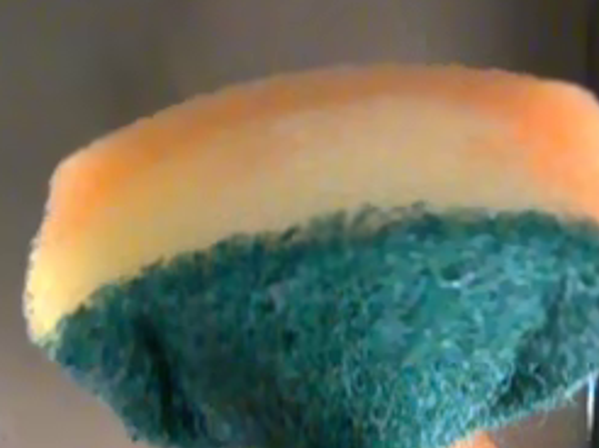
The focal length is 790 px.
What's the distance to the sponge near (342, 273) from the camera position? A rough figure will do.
6 cm from the camera.
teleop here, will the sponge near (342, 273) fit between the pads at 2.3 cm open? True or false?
False
